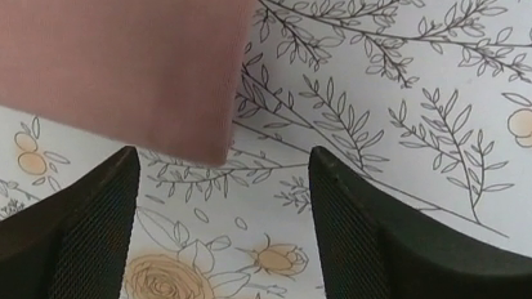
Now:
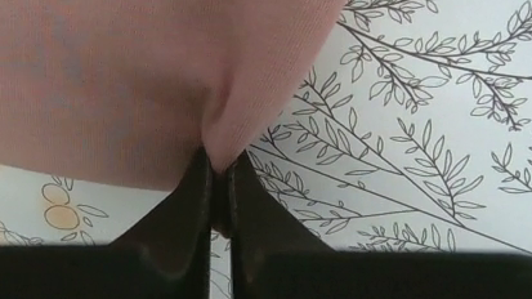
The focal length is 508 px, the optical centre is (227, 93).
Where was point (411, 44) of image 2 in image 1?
[307, 7]
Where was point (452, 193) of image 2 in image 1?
[359, 147]
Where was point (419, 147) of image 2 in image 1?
[324, 102]
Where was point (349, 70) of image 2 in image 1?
[258, 30]
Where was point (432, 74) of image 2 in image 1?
[328, 34]
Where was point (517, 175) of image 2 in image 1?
[413, 131]
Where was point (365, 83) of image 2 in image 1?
[272, 42]
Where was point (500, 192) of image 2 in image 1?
[400, 146]
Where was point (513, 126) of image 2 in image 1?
[404, 84]
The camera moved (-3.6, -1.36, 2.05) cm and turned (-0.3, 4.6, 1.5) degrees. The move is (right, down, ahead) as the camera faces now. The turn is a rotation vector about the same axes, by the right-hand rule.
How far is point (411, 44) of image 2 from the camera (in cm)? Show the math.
Match in image 1: (307, 7)
Lens distortion: small
Corrected for the turn = (307, 7) rotated by (0.3, -4.6, -1.5) degrees = (263, 4)
Shift in x = 263 - 411 = -148 px
Pixels from centre = 263 - 227 = 36 px
Depth = (focal length * move right - pixels from centre * move ahead) / shift = (508 * (-3.6) - 36 * 2.05) / (-148) = (-1828.8 - 73.8) / (-148) = -1902.6 / (-148) = 12.9 cm
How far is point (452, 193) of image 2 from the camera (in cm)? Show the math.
Match in image 1: (359, 147)
Lens distortion: small
Corrected for the turn = (359, 147) rotated by (0.3, -4.6, -1.5) degrees = (318, 141)
Shift in x = 318 - 452 = -134 px
Pixels from centre = 318 - 227 = 91 px
Depth = (focal length * move right - pixels from centre * move ahead) / shift = (508 * (-3.6) - 91 * 2.05) / (-134) = (-1828.8 - 186.55) / (-134) = -2015.35 / (-134) = 15.0 cm
